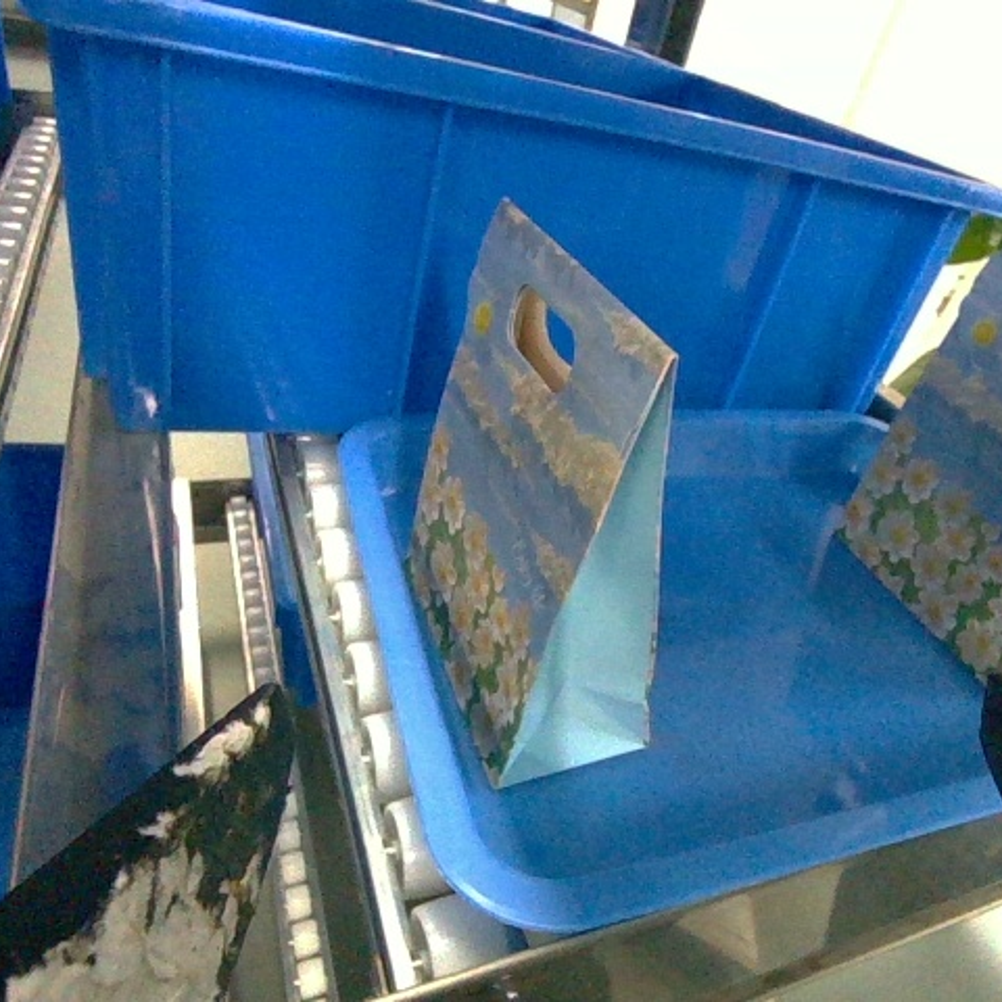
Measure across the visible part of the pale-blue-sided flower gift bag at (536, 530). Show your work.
Actual size ≈ 16.7 cm
Edges: (518, 781), (557, 246)
Size in pixels = √((557 - 518)² + (781 - 246)²) = 536 px
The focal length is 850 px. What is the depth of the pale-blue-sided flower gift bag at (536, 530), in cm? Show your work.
Distance from the camera = focal length · actual size / size in pixels = 850 · 16.7 / 536 = 26.5 cm
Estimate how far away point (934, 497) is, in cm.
38.4
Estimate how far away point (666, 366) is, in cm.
20.0
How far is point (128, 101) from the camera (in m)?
0.288
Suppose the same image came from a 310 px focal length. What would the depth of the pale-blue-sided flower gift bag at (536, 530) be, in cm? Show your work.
Distance from the camera = focal length · actual size / size in pixels = 310 · 16.7 / 536 = 9.7 cm
